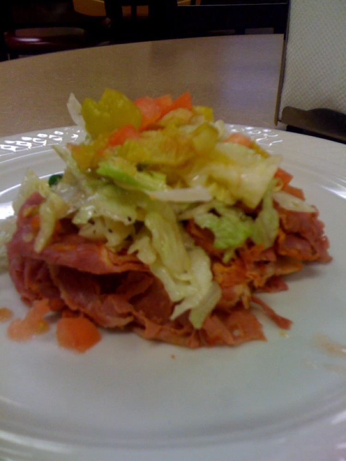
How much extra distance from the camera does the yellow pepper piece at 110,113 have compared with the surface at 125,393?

44 mm

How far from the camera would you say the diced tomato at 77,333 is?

267 mm

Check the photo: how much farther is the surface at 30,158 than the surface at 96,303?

111 mm

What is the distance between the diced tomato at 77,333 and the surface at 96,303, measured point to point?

15 mm

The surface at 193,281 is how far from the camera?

267 mm

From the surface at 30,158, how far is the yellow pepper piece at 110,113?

111 mm

